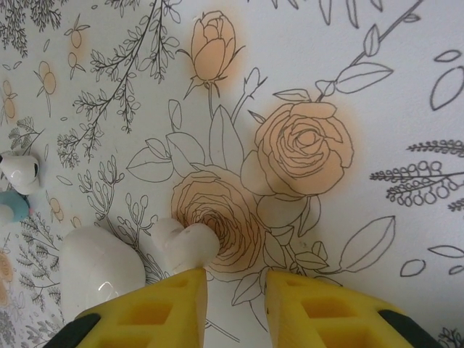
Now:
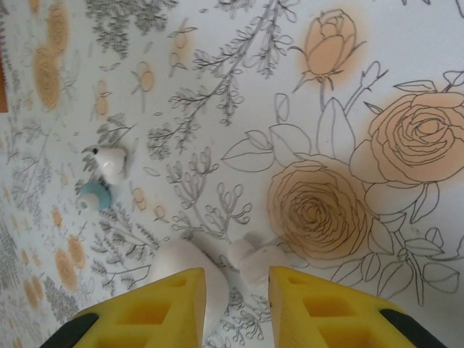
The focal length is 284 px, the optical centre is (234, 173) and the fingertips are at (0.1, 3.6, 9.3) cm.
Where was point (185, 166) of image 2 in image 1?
[95, 175]
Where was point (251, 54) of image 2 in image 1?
[142, 57]
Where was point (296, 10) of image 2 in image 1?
[180, 10]
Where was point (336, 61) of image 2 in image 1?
[220, 66]
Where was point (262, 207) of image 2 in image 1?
[167, 219]
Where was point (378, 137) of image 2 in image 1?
[263, 147]
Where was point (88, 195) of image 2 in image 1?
[2, 206]
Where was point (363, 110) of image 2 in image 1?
[248, 119]
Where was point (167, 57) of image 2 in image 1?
[66, 57]
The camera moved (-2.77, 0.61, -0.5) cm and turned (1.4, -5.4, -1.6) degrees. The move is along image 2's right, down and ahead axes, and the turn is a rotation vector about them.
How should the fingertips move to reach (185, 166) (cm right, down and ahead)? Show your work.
In image 1: (95, 175)
Lens distortion: small
Corrected for the turn = (95, 175) rotated by (-1.4, 5.4, 1.6) degrees = (127, 178)
Disparity in x = 127 - 185 = -58 px
Pixels from centre = 127 - 234 = -107 px
Depth = (focal length * move right - pixels from centre * move ahead) / disparity = (284 * (-2.77) - (-107) * (-0.5)) / (-58) = (-786.68 - 53.5) / (-58) = -840.18 / (-58) = 14.5 cm
Right of the camera = (x - centre x) * depth / focal length = (185 - 234) * 14.5 / 284 = -2.5 cm
Down from the camera = (y - centre y) * depth / focal length = (166 - 173) * 14.5 / 284 = -0.4 cm
From the fingertips = (right, down, depth) - fingertips = (-2.5, -0.4, 14.5) - (0.1, 3.6, 9.3) = (-2.6, -4.0, 5.2) cm
Between the fingers? no
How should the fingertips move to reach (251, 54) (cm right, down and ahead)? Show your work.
In image 1: (142, 57)
Lens distortion: small
Corrected for the turn = (142, 57) rotated by (-1.4, 5.4, 1.6) degrees = (175, 66)
Disparity in x = 175 - 251 = -76 px
Pixels from centre = 175 - 234 = -59 px
Depth = (focal length * move right - pixels from centre * move ahead) / disparity = (284 * (-2.77) - (-59) * (-0.5)) / (-76) = (-786.68 - 29.5) / (-76) = -816.18 / (-76) = 10.7 cm
Right of the camera = (x - centre x) * depth / focal length = (251 - 234) * 10.7 / 284 = 0.6 cm
Down from the camera = (y - centre y) * depth / focal length = (54 - 173) * 10.7 / 284 = -4.5 cm
From the fingertips = (right, down, depth) - fingertips = (0.6, -4.5, 10.7) - (0.1, 3.6, 9.3) = (0.5, -8.1, 1.4) cm
Between the fingers? no
